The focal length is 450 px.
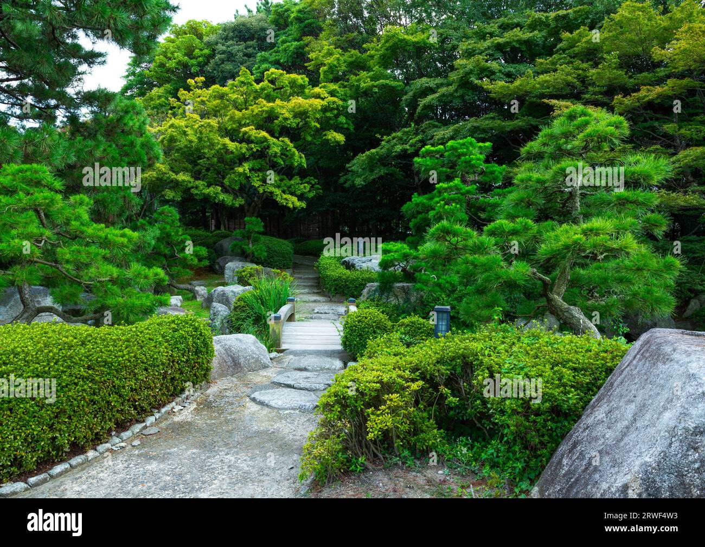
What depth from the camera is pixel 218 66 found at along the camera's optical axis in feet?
68.6

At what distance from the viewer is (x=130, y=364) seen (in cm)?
434

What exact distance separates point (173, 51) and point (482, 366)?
22363mm

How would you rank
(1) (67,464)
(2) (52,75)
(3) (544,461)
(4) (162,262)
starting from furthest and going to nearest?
1. (4) (162,262)
2. (2) (52,75)
3. (1) (67,464)
4. (3) (544,461)

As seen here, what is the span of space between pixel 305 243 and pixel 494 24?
41.3ft

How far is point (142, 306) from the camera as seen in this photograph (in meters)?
6.00

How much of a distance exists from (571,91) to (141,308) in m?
11.7

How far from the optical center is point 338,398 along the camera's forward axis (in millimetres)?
3455

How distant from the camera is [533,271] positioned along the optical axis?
506cm

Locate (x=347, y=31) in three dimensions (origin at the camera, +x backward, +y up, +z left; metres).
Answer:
(-19.23, 10.33, 0.22)

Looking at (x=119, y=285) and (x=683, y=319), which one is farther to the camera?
(x=683, y=319)

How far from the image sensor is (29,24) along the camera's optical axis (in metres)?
6.44

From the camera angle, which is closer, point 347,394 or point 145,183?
point 347,394

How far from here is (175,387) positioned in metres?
5.24

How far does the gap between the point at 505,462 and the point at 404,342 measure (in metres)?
2.47

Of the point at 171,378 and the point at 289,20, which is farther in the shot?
the point at 289,20

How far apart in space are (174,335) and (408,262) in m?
4.26

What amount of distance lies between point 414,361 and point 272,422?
1832 millimetres

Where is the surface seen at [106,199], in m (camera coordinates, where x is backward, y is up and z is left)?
(-8.57, 1.41, 4.69)

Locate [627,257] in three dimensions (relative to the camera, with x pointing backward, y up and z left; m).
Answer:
(-4.71, 0.17, -2.88)

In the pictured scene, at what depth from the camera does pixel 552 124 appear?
581 centimetres

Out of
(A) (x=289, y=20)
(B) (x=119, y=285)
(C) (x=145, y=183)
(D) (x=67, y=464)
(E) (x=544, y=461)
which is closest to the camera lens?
(E) (x=544, y=461)

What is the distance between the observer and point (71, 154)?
730 centimetres
